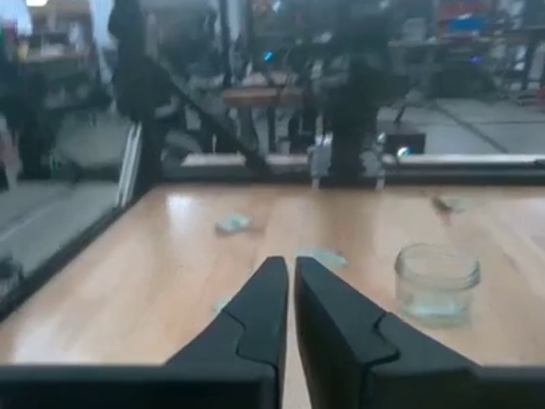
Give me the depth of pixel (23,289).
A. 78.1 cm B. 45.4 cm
B.

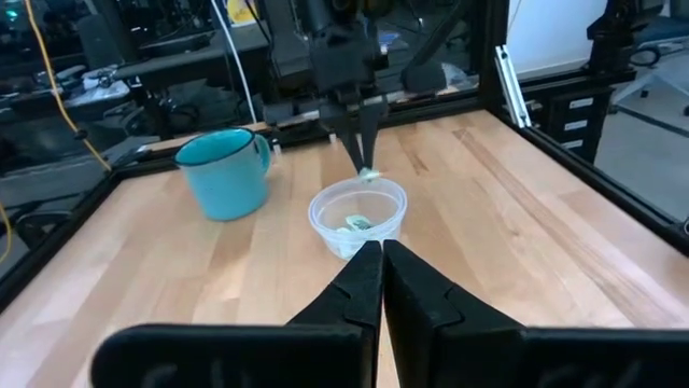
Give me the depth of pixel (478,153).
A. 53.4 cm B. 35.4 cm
A.

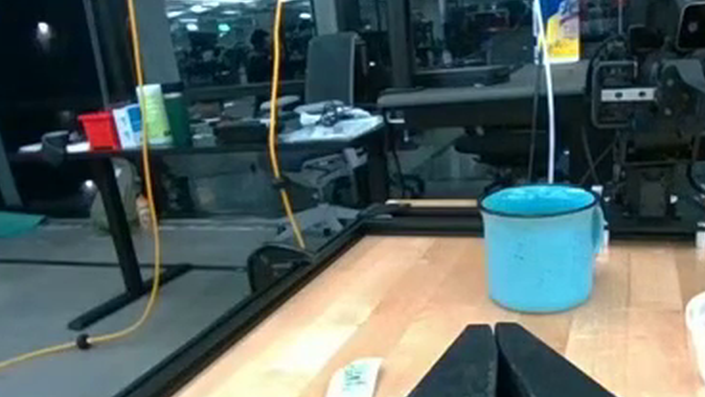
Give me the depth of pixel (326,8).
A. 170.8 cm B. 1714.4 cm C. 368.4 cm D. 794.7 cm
C.

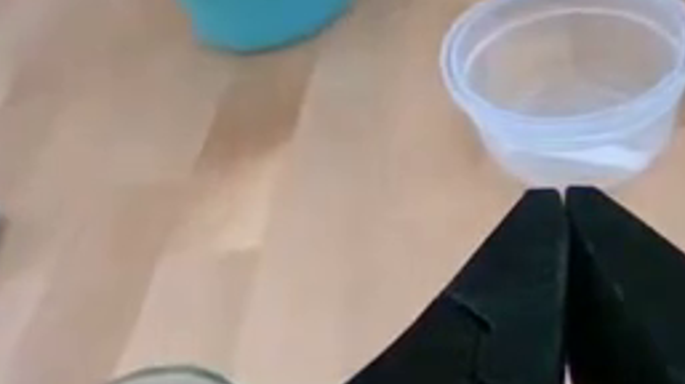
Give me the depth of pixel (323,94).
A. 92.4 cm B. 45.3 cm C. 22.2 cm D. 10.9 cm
B.

